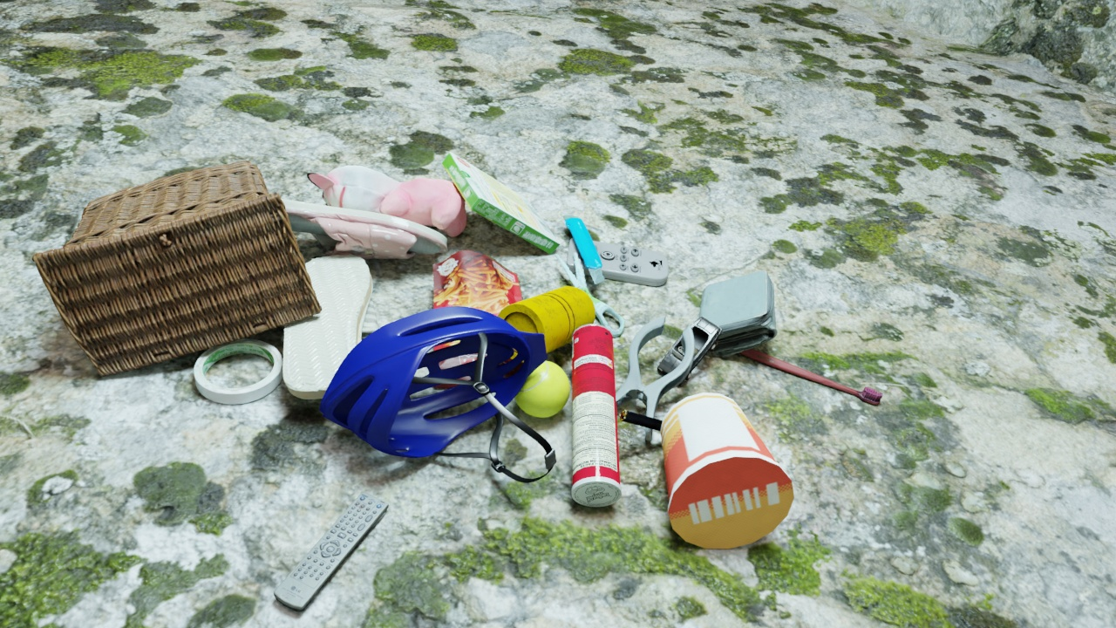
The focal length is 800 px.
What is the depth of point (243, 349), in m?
0.902
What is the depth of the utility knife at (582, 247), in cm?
117.1
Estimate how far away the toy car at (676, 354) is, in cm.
101.4
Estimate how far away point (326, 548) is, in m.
0.745
